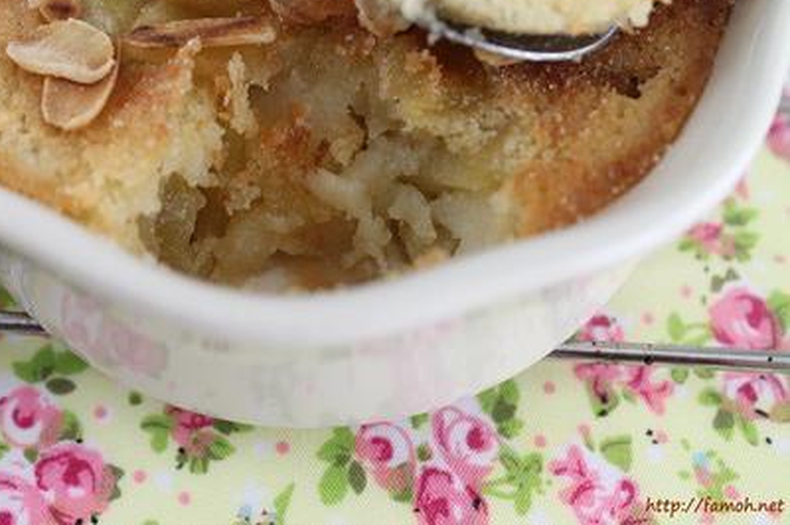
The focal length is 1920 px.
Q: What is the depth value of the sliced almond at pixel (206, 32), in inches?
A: It's roughly 9.5 inches from the lens.
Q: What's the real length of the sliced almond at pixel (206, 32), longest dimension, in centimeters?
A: Around 1.9 centimeters, longest side.
